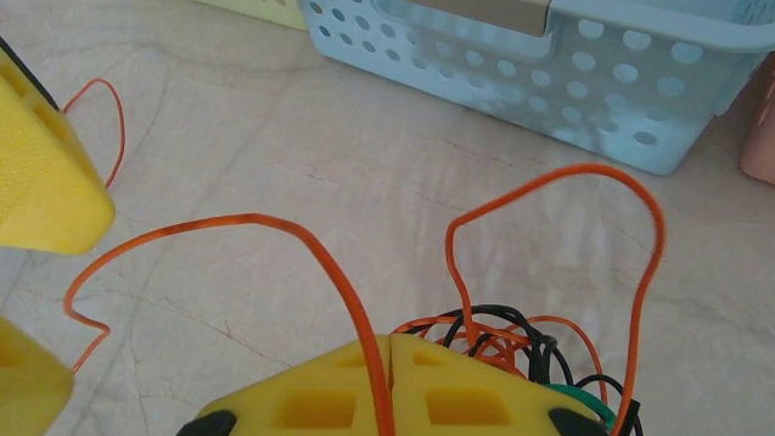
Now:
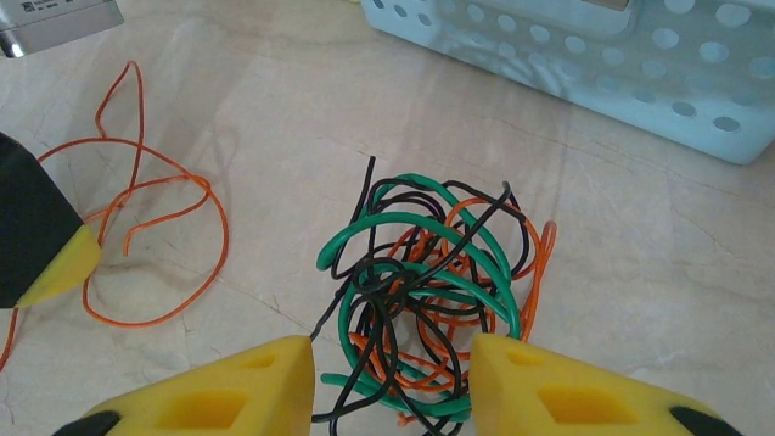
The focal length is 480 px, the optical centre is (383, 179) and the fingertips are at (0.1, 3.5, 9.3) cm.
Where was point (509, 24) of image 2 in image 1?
[445, 50]
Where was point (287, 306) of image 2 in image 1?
[239, 330]
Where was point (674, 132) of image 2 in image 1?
[602, 147]
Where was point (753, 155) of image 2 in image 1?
[672, 166]
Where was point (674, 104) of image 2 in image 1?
[599, 121]
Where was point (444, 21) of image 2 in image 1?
[387, 47]
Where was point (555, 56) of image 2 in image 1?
[490, 79]
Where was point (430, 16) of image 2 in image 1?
[373, 43]
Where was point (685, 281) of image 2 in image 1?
[616, 287]
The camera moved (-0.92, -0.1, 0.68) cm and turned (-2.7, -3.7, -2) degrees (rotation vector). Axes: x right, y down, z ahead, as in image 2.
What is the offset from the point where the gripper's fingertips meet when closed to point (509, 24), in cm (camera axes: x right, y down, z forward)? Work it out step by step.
Same point in image 1: (445, 50)
Lens distortion: small
Without the rotation = (445, 50) rotated by (2.7, 3.7, 2) degrees = (483, 27)
Shift in x = 483 - 509 = -26 px
Pixels from centre = 483 - 383 = 100 px
Depth = (focal length × move right - pixels from centre × move ahead) / shift = (480 × (-0.92) - 100 × 0.68) / (-26) = (-441.6 - 68) / (-26) = -509.6 / (-26) = 19.6 cm
Right of the camera = (x - centre x) × depth / focal length = (509 - 383) × 19.6 / 480 = 5.1 cm
Down from the camera = (y - centre y) × depth / focal length = (24 - 179) × 19.6 / 480 = -6.3 cm
Offset = (right, down, depth) - fingertips = (5.1, -6.3, 19.6) - (0.1, 3.5, 9.3) = (5.0, -9.8, 10.3) cm
Would closing now pinch that exact spot? no
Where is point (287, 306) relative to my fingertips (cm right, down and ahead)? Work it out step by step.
Same point in image 1: (239, 330)
Lens distortion: small
Without the rotation = (239, 330) rotated by (2.7, 3.7, 2) degrees = (269, 299)
Shift in x = 269 - 287 = -18 px
Pixels from centre = 269 - 383 = -114 px
Depth = (focal length × move right - pixels from centre × move ahead) / shift = (480 × (-0.92) - (-114) × 0.68) / (-18) = (-441.6 - (-77.52)) / (-18) = -364.08 / (-18) = 20.2 cm
Right of the camera = (x - centre x) × depth / focal length = (287 - 383) × 20.2 / 480 = -4.0 cm
Down from the camera = (y - centre y) × depth / focal length = (306 - 179) × 20.2 / 480 = 5.3 cm
Offset = (right, down, depth) - fingertips = (-4.0, 5.3, 20.2) - (0.1, 3.5, 9.3) = (-4.1, 1.8, 10.9) cm
Would closing now pinch that exact spot? no
